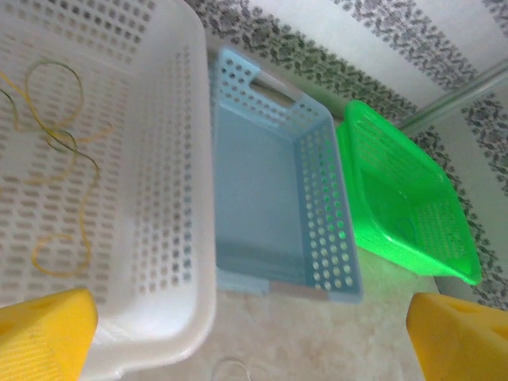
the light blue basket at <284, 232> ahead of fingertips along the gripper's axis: 30.1 cm
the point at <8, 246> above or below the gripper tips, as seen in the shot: above
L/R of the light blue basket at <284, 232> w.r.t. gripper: right
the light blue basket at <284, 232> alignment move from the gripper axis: 4.7 cm right, then 16.9 cm down
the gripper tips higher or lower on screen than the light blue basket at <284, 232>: lower
